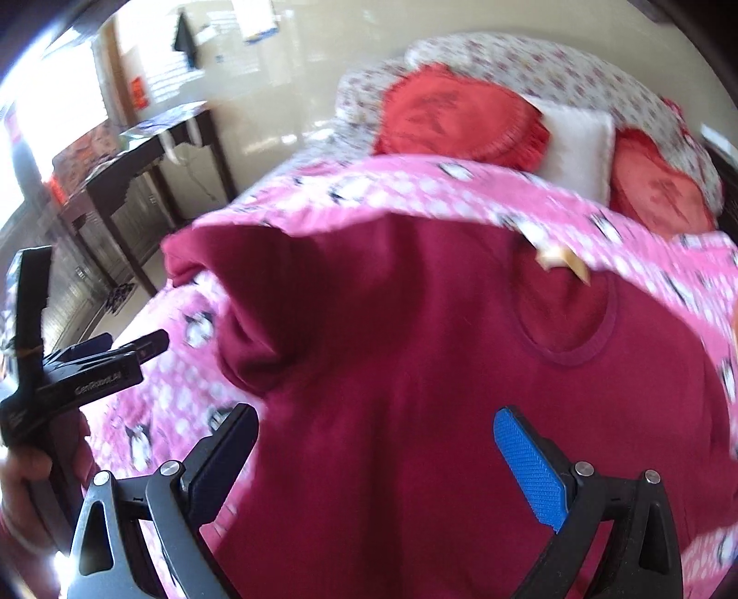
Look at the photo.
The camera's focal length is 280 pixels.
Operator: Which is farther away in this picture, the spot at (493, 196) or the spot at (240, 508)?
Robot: the spot at (493, 196)
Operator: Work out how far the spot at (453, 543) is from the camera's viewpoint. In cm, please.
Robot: 12.5 cm
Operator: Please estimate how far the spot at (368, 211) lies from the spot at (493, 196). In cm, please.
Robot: 13.3 cm
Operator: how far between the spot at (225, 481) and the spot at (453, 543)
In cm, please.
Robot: 13.1 cm
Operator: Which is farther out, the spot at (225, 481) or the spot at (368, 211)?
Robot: the spot at (368, 211)
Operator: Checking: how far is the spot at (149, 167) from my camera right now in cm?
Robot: 135.1 cm
